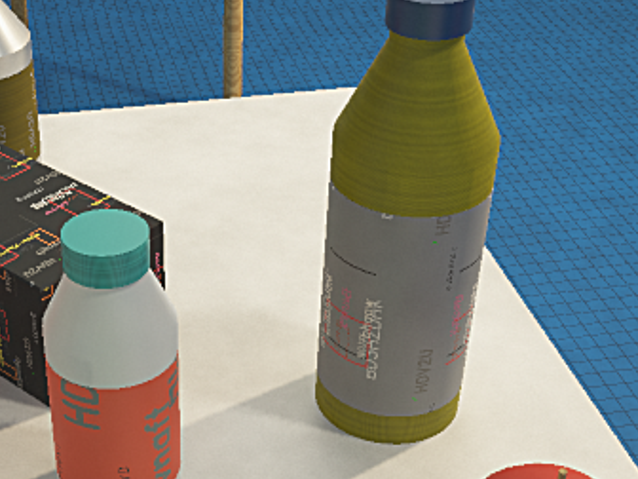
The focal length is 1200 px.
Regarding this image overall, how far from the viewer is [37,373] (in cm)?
49.6

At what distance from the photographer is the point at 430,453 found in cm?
49.4

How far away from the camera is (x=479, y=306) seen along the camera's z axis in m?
0.58

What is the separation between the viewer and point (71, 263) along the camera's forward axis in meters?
0.39

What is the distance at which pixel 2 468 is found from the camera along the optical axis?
0.47m

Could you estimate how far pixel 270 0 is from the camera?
2769mm
